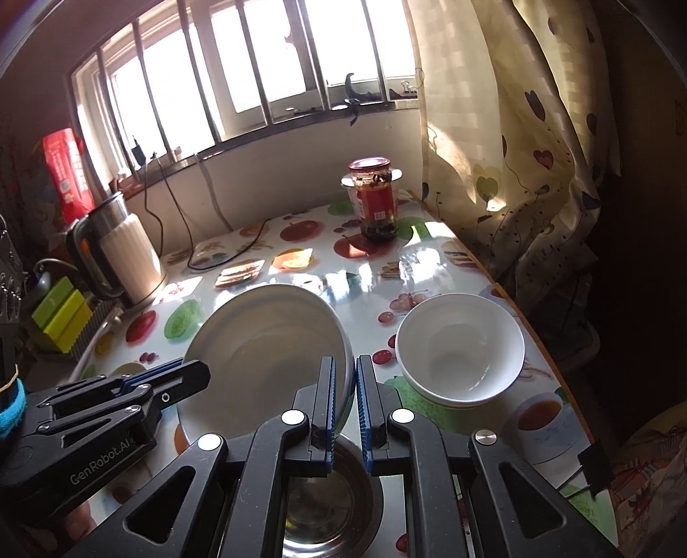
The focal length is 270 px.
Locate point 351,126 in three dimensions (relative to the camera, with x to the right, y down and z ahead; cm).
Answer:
(1.9, -36.2, 56.3)

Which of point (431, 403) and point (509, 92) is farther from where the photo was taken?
point (509, 92)

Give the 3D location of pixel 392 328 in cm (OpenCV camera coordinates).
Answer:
(5.7, 5.6, 30.3)

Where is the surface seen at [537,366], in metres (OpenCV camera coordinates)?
(0.201, 0.087, 0.214)

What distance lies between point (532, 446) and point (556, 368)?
0.09 meters

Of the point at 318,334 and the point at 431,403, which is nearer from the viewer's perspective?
the point at 318,334

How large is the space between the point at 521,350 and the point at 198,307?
0.46 meters

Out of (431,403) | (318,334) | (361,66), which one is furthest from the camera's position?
(361,66)

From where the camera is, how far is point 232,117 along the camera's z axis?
0.58 metres

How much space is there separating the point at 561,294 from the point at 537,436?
0.49 metres

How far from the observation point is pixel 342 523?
0.14 meters

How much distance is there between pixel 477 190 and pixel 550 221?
0.18 meters

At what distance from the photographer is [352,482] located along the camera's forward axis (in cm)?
15.5

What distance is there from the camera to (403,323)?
22.8 centimetres

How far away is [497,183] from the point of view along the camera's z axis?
16.63 inches

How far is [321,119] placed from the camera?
21.68 inches

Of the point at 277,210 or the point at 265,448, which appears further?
the point at 277,210

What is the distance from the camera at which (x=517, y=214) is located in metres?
0.45

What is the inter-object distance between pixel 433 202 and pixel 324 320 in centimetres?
50.8

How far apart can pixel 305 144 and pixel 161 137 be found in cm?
39.1

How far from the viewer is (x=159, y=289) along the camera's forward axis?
480 millimetres

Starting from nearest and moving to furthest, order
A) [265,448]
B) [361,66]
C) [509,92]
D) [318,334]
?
[265,448] < [318,334] < [509,92] < [361,66]

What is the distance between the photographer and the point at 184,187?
0.60m
